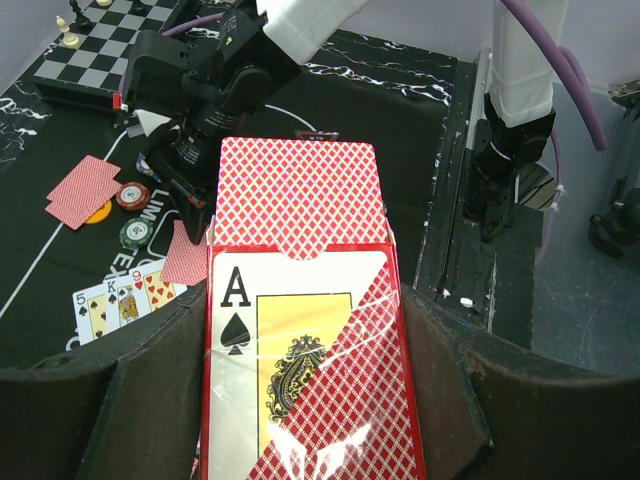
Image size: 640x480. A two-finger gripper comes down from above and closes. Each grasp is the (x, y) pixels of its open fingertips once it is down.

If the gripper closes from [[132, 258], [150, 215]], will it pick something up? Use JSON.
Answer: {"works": true}

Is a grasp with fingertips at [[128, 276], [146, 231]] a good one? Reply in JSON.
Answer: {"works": false, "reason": "finger_hits_object"}

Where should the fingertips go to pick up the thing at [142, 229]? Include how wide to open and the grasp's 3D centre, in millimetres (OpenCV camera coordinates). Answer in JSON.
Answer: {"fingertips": [[116, 249], [160, 222]], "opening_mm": 66, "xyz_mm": [-231, -9, 519]}

